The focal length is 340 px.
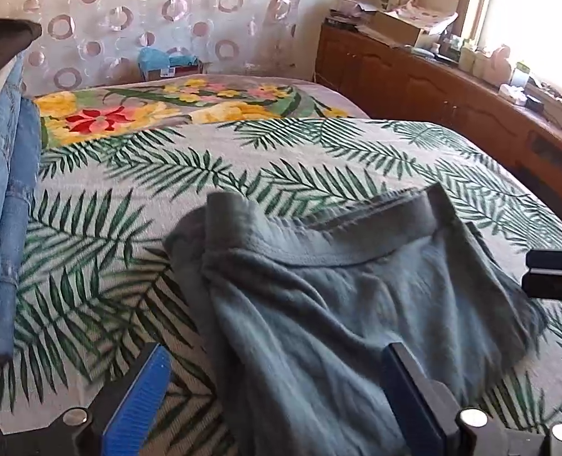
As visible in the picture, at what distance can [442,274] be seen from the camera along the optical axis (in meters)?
0.189

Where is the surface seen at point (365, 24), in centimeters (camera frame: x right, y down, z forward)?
(47.0, -115.2, 164.2)

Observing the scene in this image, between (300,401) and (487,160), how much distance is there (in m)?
0.416

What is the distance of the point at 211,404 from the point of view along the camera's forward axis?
0.130 meters

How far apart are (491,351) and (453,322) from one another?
0.031m

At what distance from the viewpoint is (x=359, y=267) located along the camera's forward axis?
7.28 inches

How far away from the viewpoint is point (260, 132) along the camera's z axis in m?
0.328

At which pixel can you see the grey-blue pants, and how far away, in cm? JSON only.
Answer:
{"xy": [336, 311], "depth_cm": 15.7}

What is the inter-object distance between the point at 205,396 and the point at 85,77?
1.896m

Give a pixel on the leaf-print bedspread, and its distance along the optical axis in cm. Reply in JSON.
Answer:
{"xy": [148, 217], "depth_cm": 21.4}

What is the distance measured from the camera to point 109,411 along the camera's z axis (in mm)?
69

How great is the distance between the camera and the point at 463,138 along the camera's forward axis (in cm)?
43.8

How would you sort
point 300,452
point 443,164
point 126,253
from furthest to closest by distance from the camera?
point 443,164
point 126,253
point 300,452

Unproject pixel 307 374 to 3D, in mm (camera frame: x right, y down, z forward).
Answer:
(11, 58, 127)

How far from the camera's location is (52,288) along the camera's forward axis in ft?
0.520

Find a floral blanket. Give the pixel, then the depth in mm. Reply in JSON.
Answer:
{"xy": [181, 105], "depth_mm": 978}

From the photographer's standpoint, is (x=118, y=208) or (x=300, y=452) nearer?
(x=300, y=452)

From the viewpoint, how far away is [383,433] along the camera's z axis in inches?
4.61

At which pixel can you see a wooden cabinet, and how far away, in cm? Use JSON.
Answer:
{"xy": [476, 112], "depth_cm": 119.6}

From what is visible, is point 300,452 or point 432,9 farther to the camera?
point 432,9

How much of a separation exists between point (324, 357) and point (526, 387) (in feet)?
0.446
